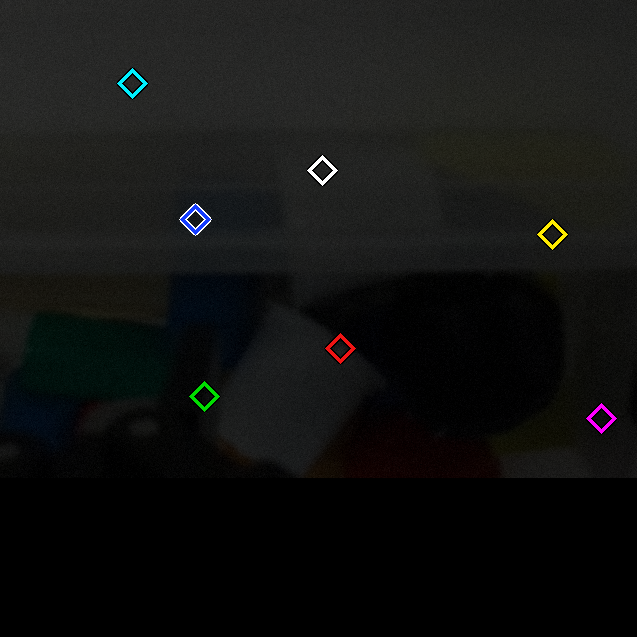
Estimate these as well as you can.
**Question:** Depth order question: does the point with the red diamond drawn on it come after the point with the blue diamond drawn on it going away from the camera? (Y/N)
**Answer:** Y

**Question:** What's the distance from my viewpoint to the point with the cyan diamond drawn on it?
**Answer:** Around 0.234 m

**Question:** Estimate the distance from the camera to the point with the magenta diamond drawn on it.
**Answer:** Around 0.278 m

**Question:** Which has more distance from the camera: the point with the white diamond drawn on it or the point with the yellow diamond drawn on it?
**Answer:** The point with the white diamond drawn on it

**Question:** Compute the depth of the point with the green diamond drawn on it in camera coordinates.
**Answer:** Around 0.129 m

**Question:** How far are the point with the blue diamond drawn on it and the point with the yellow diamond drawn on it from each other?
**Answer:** Around 0.070 m

